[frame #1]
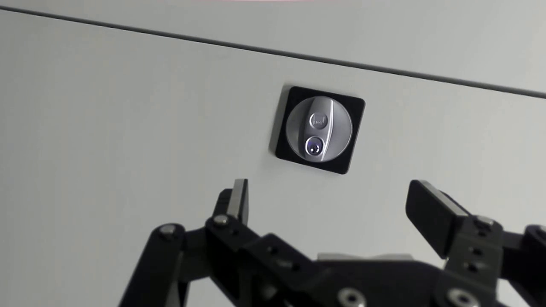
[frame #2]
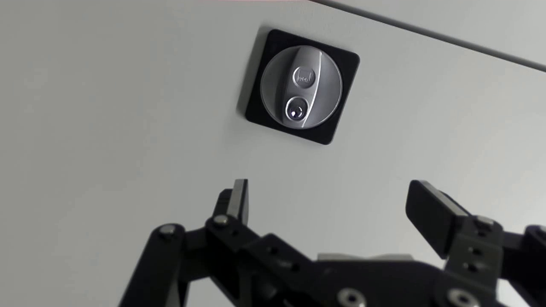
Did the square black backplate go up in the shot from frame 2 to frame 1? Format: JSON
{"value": "no"}
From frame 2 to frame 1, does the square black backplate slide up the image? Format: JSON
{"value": "no"}
